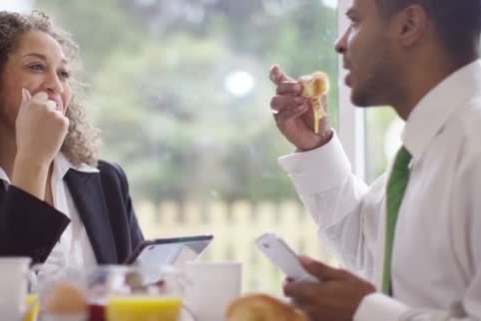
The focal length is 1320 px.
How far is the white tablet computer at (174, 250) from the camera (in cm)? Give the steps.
Endpoints: (124, 263), (213, 236)
True size ≈ 14.1 cm
Apparent size = √((213 - 124)² + (263 - 236)²) = 93 px
Distance from the camera = focal length · true size / apparent size = 1320 · 14.1 / 93 = 200.1 cm
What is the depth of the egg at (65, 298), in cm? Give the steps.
Endpoints: (42, 303), (87, 303)
True size ≈ 5.3 cm
Apparent size = 87 - 42 = 45 px
Distance from the camera = focal length · true size / apparent size = 1320 · 5.3 / 45 = 155.5 cm
